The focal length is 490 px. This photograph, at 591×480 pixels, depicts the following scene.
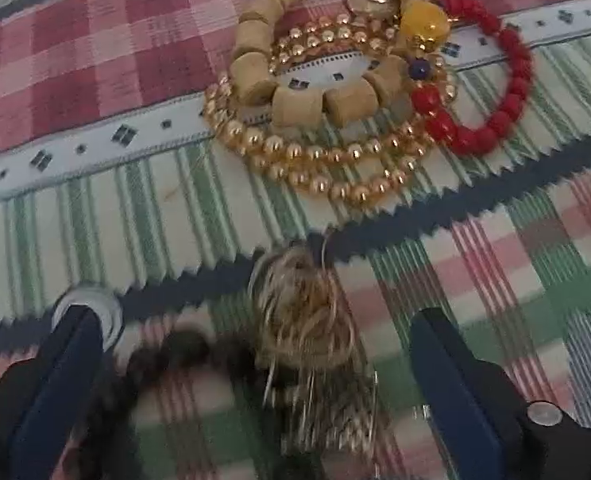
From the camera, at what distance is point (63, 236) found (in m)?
0.151

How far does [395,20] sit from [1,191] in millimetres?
166

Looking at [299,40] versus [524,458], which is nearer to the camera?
[524,458]

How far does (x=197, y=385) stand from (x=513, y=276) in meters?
0.101

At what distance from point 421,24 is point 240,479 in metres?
0.149

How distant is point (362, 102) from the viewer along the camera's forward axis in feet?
0.498

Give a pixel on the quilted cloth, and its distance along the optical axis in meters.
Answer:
[98, 40], 0.184 meters

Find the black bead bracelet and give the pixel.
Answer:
(177, 462)

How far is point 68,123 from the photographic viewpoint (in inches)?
6.61

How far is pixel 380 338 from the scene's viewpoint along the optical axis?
139 millimetres

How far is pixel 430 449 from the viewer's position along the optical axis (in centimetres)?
12.6

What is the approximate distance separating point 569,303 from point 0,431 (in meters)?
0.155

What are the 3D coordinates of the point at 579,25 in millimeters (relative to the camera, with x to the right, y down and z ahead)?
(135, -94, 183)

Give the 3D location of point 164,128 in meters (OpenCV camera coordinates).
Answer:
(-0.047, -0.039, 0.167)

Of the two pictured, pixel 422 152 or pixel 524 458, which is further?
pixel 422 152

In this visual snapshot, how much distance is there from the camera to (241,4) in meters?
0.190

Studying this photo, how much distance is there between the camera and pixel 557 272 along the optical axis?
0.144m

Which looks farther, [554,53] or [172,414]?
[554,53]

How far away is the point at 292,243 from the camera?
0.493 feet
